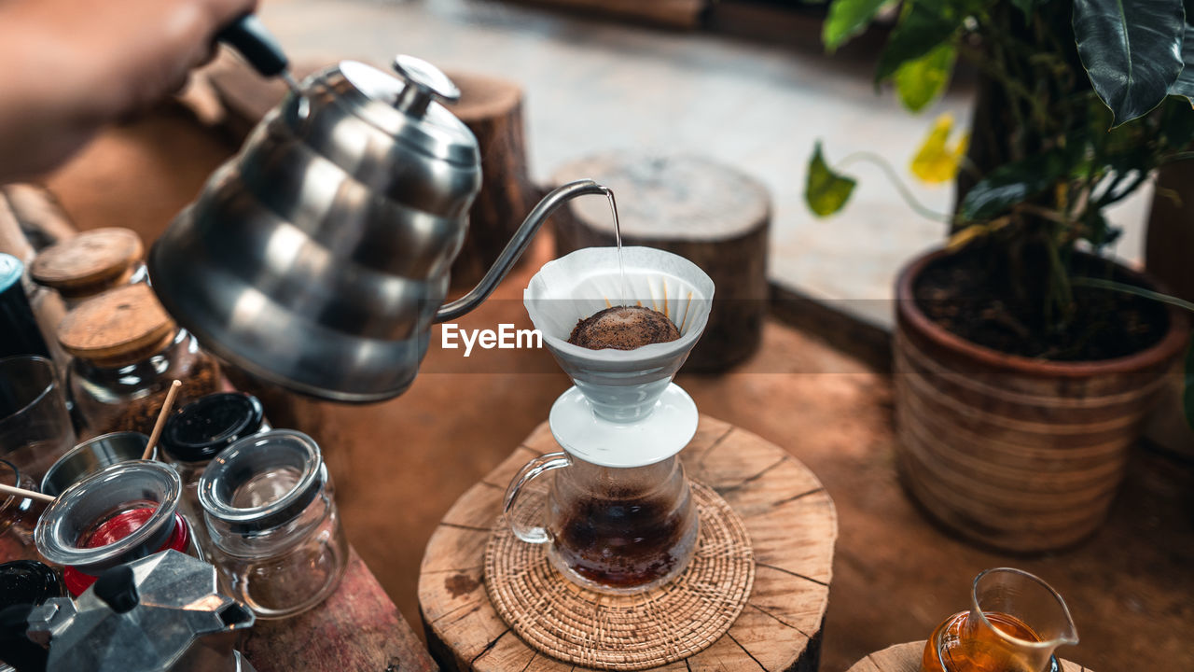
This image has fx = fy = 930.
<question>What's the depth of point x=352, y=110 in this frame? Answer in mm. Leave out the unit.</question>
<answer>410</answer>
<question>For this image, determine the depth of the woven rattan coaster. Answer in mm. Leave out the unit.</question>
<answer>632</answer>
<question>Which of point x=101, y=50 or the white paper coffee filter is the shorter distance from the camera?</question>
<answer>point x=101, y=50</answer>
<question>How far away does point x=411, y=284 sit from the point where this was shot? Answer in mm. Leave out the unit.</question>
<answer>427</answer>
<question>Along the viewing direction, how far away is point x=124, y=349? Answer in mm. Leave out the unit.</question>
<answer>741</answer>
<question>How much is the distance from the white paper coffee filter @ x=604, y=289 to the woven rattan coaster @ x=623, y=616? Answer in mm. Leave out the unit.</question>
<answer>222</answer>
